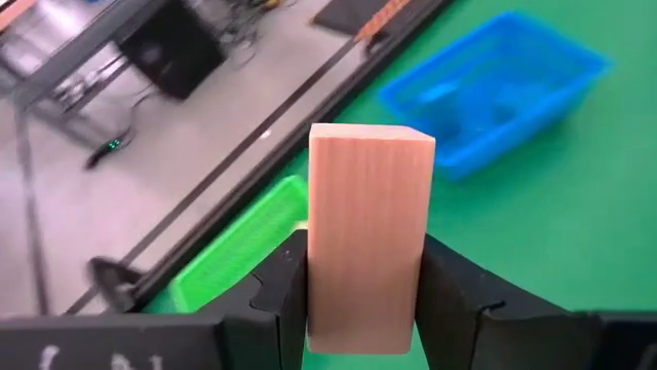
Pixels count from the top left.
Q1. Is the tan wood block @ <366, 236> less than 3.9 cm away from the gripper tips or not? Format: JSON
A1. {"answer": true}

